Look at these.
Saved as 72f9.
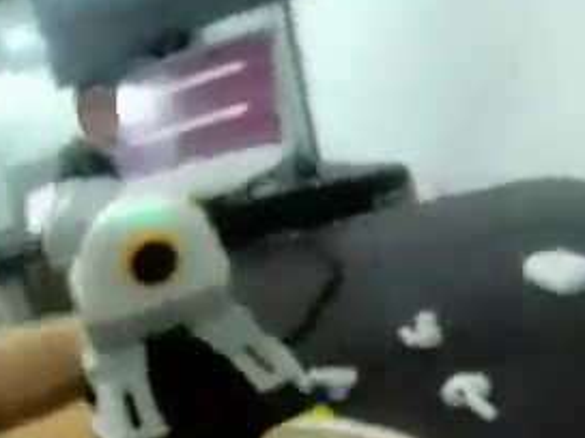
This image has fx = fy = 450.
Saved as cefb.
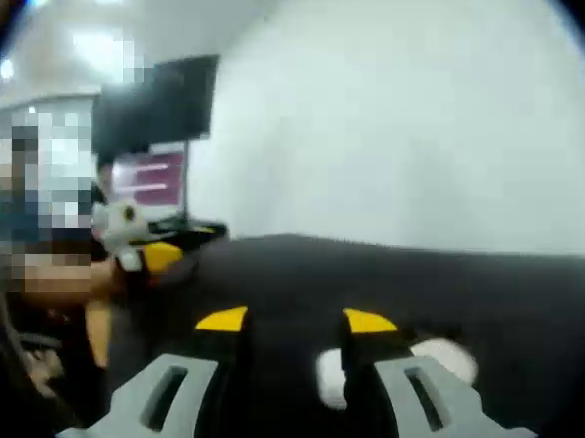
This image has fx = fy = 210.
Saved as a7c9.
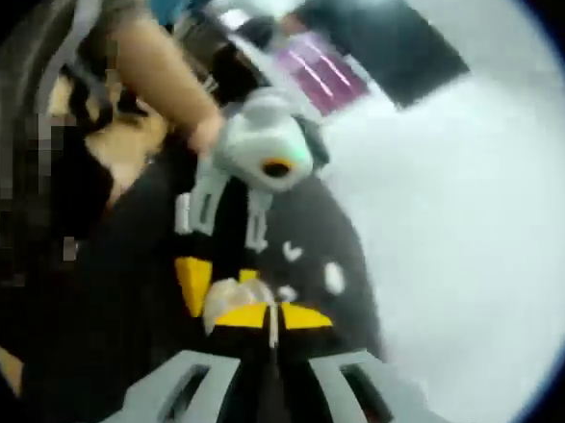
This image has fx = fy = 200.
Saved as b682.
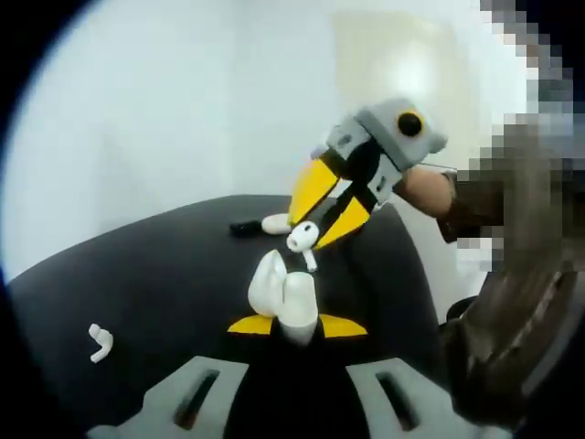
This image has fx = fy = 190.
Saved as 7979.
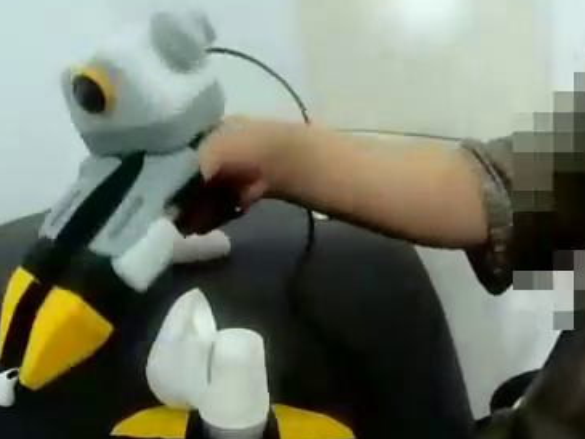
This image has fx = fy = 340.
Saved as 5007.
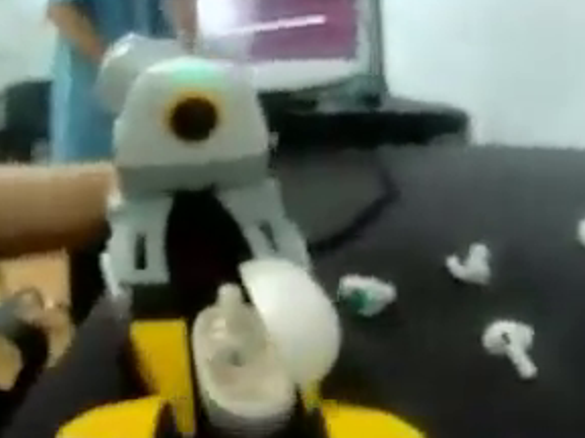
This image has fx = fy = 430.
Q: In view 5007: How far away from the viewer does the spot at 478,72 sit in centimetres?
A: 119.1 cm.
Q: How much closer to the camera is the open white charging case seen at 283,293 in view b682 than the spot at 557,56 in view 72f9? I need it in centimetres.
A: 54.9 cm.
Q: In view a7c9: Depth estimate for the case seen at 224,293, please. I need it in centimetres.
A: 14.1 cm.
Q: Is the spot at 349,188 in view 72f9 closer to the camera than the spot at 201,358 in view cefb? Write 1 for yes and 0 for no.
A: 0
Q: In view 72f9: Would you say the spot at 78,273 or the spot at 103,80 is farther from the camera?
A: The spot at 103,80.
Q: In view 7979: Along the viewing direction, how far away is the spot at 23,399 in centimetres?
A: 10.3 cm.
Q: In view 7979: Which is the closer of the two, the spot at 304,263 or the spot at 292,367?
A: The spot at 292,367.
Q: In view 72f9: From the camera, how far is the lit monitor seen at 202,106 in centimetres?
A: 82.3 cm.
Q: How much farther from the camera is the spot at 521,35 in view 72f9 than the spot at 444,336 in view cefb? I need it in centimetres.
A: 59.0 cm.
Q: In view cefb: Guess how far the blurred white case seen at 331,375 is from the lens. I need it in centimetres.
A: 13.0 cm.
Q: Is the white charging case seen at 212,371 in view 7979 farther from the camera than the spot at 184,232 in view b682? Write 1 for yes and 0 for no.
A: 0
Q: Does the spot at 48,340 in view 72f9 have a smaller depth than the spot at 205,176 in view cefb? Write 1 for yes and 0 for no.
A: 1
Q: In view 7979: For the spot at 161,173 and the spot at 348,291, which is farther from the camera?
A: The spot at 348,291.
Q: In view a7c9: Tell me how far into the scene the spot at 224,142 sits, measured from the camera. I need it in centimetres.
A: 15.7 cm.
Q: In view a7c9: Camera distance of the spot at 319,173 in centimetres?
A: 141.4 cm.
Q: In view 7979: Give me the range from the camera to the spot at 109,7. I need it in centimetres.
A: 69.2 cm.
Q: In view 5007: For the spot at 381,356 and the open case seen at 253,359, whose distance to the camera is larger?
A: The spot at 381,356.
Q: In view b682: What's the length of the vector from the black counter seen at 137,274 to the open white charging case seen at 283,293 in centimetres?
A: 20.6 cm.
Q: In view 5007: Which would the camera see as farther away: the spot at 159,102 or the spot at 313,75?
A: The spot at 313,75.
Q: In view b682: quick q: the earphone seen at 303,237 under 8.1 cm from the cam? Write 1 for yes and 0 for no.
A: 0
